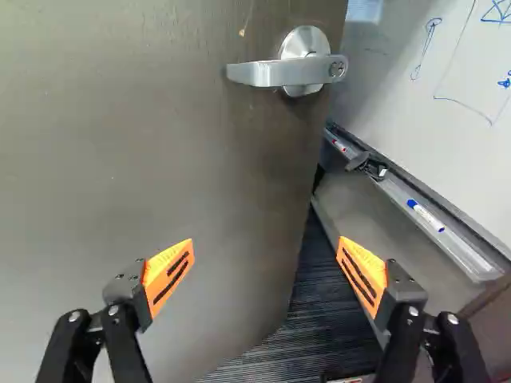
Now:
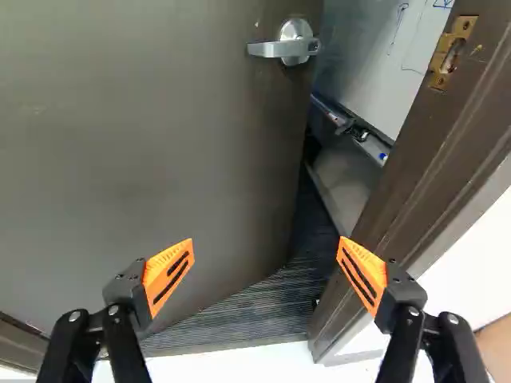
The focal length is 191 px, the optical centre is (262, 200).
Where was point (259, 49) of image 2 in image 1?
[247, 72]
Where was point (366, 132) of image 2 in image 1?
[385, 169]
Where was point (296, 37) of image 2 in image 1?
[306, 54]
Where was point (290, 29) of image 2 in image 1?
[296, 43]
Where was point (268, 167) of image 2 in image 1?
[264, 227]
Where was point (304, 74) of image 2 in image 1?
[312, 108]
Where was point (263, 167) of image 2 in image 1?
[257, 229]
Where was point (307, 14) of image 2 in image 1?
[323, 21]
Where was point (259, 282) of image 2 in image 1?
[254, 349]
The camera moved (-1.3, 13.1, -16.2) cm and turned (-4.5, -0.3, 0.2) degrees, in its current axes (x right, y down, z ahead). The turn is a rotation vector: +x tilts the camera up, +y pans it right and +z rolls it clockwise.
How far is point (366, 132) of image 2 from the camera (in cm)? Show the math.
Same point in image 1: (385, 169)
Lens distortion: small
Without the rotation = (385, 169) rotated by (4.5, 0.3, -0.2) degrees = (388, 153)
Parallax in x = 388 - 366 = 22 px
Pixels from centre = 388 - 262 = 126 px
Depth = (focal length * move right - pixels from centre * move ahead) / parallax = (191 * (-1.3) - 126 * (-16.2)) / 22 = (-248.3 - (-2041.2)) / 22 = 1792.9 / 22 = 81.5 cm
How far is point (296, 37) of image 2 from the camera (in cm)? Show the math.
Same point in image 1: (306, 54)
Lens distortion: small
Without the rotation = (306, 54) rotated by (4.5, 0.3, -0.2) degrees = (309, 28)
Parallax in x = 309 - 296 = 13 px
Pixels from centre = 309 - 262 = 47 px
Depth = (focal length * move right - pixels from centre * move ahead) / parallax = (191 * (-1.3) - 47 * (-16.2)) / 13 = (-248.3 - (-761.4)) / 13 = 513.1 / 13 = 39.5 cm
